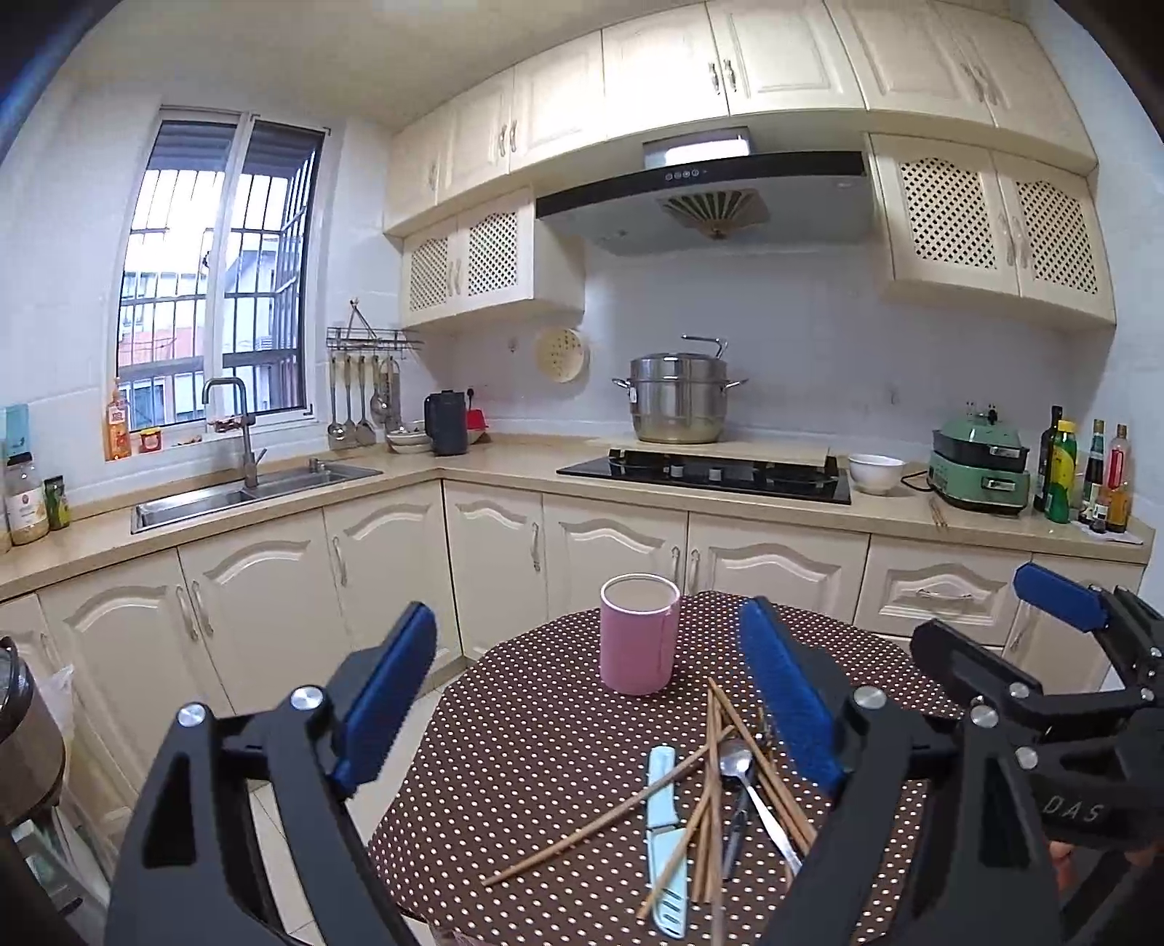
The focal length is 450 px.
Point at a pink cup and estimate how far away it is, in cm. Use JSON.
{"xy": [632, 632], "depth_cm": 41.7}
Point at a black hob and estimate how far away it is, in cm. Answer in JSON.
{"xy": [822, 484], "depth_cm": 102.2}
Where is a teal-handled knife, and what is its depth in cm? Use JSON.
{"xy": [664, 832], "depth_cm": 25.7}
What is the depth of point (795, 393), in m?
1.308
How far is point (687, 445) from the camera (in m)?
1.169
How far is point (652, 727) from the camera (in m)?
0.389
